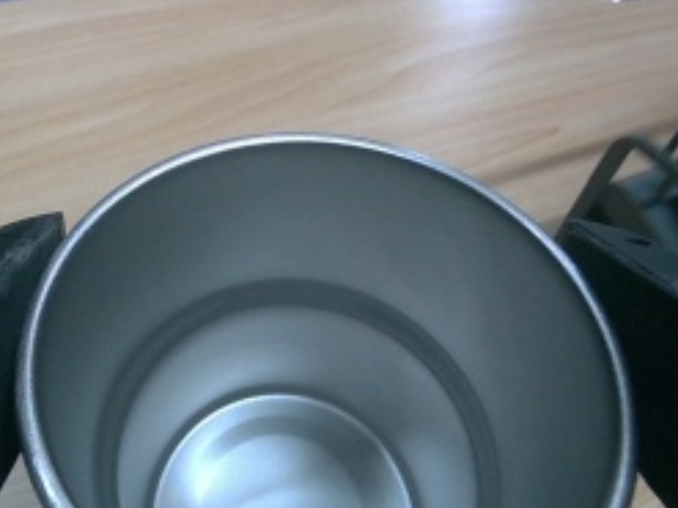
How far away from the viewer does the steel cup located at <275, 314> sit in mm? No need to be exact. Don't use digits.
one hundred eleven millimetres
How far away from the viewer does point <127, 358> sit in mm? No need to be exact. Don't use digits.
ninety-two millimetres
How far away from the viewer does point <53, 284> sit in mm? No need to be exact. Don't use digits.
seventy-one millimetres
